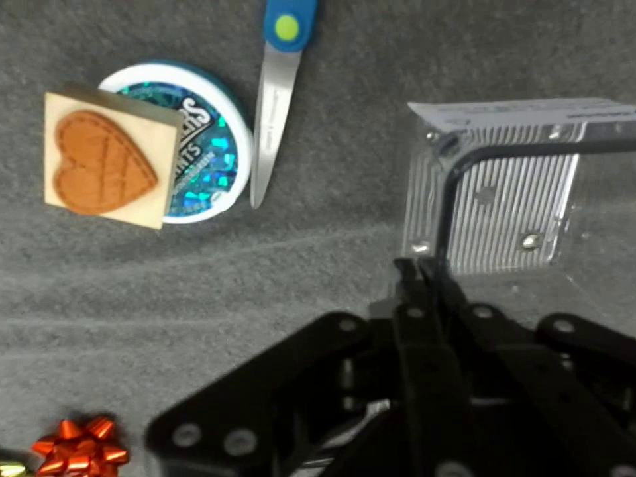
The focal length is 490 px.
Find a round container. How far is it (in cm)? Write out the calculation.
Location: (165, 83)
Edge pixels: (152, 62), (223, 210)
Apparent size = √((223 − 152)² + (210 − 62)²) = 164 px
Real size ≈ 7.6 cm
Distance = focal length × real size / apparent size = 490 × 7.6 / 164 = 22.7 cm
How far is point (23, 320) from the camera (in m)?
0.299
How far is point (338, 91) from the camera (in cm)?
23.2
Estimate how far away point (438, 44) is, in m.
0.222
